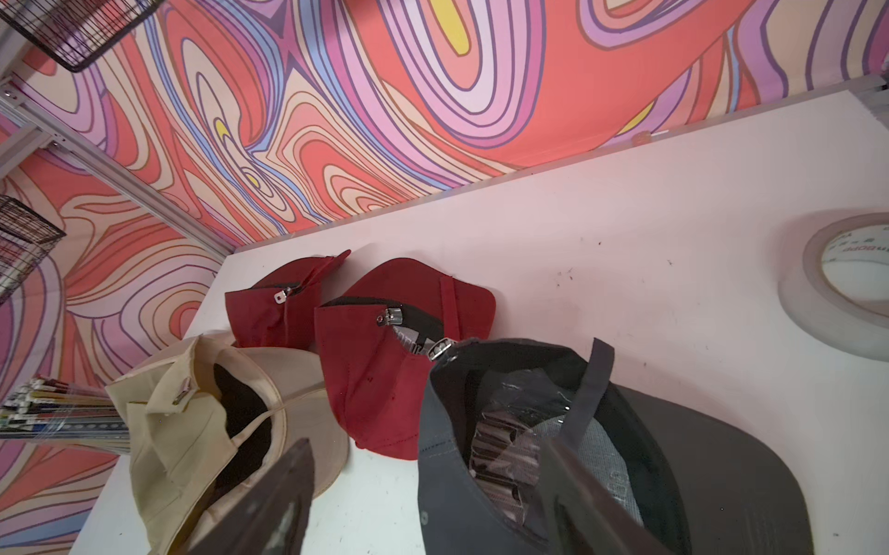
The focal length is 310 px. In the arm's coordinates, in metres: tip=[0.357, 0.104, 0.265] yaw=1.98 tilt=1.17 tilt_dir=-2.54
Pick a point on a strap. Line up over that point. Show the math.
Strap: at (594, 373)
Where the gripper would land: (544, 510)
Error right in the image ≈ 0.064 m
Error up in the image ≈ 0.074 m
Image right, in the arm's axes = (cos(yaw), sin(yaw)) = (cos(1.98), sin(1.98)) = (-0.398, 0.917)
Image up, in the arm's axes = (-sin(yaw), cos(yaw)) = (-0.917, -0.398)
Move = error right × image right + error up × image up = 0.064 × (-0.398, 0.917) + 0.074 × (-0.917, -0.398) = (-0.093, 0.029) m
Target = tip + move = (0.357, 0.104) + (-0.093, 0.029) = (0.264, 0.133) m
Length of the move = √((-0.093)² + 0.029²) = 0.097 m
Lined up before the move (within 0.02 m)? 0.097 ≥ 0.02, so no
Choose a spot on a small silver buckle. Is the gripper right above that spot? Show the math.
Small silver buckle: at (390, 318)
Where the gripper would land: (544, 510)
Error right in the image ≈ -0.138 m
Error up in the image ≈ 0.179 m
Image right, in the arm's axes = (cos(yaw), sin(yaw)) = (cos(1.98), sin(1.98)) = (-0.398, 0.917)
Image up, in the arm's axes = (-sin(yaw), cos(yaw)) = (-0.917, -0.398)
Move = error right × image right + error up × image up = -0.138 × (-0.398, 0.917) + 0.179 × (-0.917, -0.398) = (-0.109, -0.198) m
Target = tip + move = (0.357, 0.104) + (-0.109, -0.198) = (0.248, -0.094) m
Length of the move = √((-0.109)² + (-0.198)²) = 0.226 m
Lined up (within 0.02 m)? 0.226 ≥ 0.02, so no
